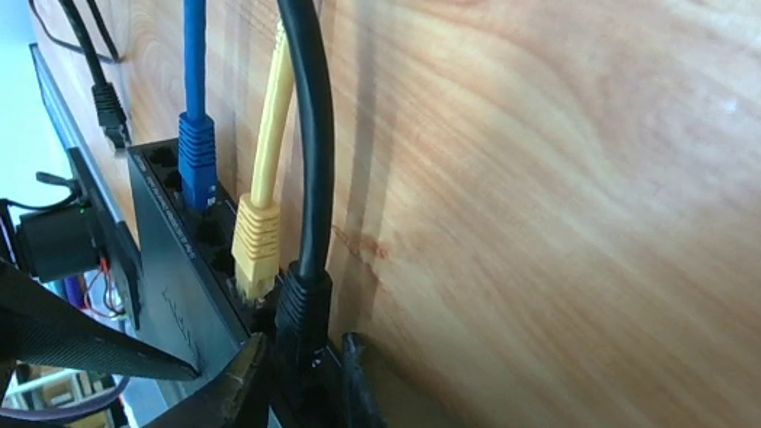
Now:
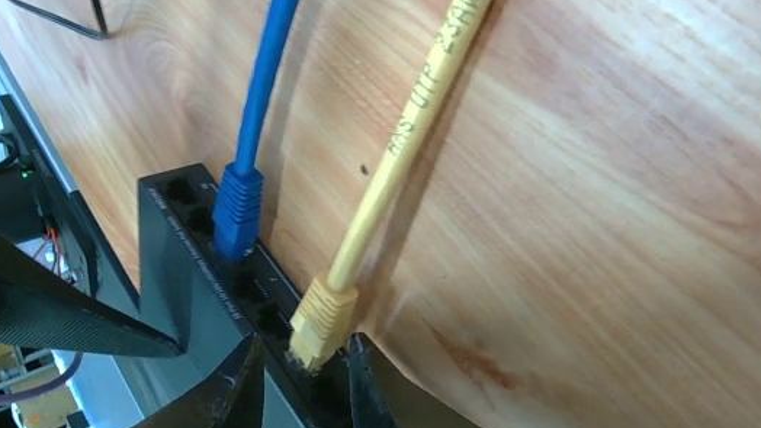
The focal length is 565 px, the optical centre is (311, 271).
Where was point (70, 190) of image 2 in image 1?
[117, 221]
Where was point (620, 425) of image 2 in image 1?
[456, 254]
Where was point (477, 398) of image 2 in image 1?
[369, 282]
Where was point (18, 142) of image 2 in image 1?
[80, 185]
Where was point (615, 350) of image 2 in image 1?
[436, 173]
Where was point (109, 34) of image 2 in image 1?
[122, 56]
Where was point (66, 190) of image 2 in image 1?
[114, 221]
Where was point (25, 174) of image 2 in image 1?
[82, 210]
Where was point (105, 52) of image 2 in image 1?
[121, 74]
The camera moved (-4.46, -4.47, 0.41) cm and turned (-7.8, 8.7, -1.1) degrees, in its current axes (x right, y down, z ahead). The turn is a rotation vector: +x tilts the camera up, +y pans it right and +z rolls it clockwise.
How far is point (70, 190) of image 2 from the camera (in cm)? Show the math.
Same point in image 1: (117, 221)
Lens distortion: small
Corrected for the turn = (117, 221) rotated by (7.8, -8.7, 1.1) degrees = (11, 131)
Disparity in x = 11 - 70 = -59 px
Pixels from centre = 11 - 311 = -300 px
Depth = (focal length * move right - pixels from centre * move ahead) / disparity = (565 * (-4.46) - (-300) * 0.41) / (-59) = (-2519.9 - (-123)) / (-59) = -2396.9 / (-59) = 40.6 cm
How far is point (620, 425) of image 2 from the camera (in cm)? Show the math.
Same point in image 1: (456, 254)
Lens distortion: small
Corrected for the turn = (456, 254) rotated by (7.8, -8.7, 1.1) degrees = (370, 180)
Disparity in x = 370 - 620 = -250 px
Pixels from centre = 370 - 311 = 59 px
Depth = (focal length * move right - pixels from centre * move ahead) / disparity = (565 * (-4.46) - 59 * 0.41) / (-250) = (-2519.9 - 24.19) / (-250) = -2544.09 / (-250) = 10.2 cm
